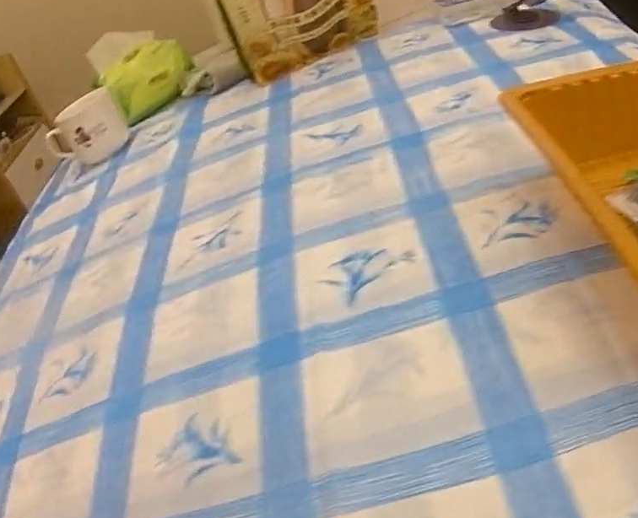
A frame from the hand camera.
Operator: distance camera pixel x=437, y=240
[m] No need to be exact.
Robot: 0.43 m
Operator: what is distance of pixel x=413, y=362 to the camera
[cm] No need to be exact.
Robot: 35 cm
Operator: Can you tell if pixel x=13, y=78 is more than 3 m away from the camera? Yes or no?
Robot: No
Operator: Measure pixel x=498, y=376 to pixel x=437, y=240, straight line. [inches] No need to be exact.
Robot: 5 in
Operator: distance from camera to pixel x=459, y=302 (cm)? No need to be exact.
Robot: 38 cm
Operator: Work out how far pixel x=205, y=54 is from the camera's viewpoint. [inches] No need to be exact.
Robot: 41 in
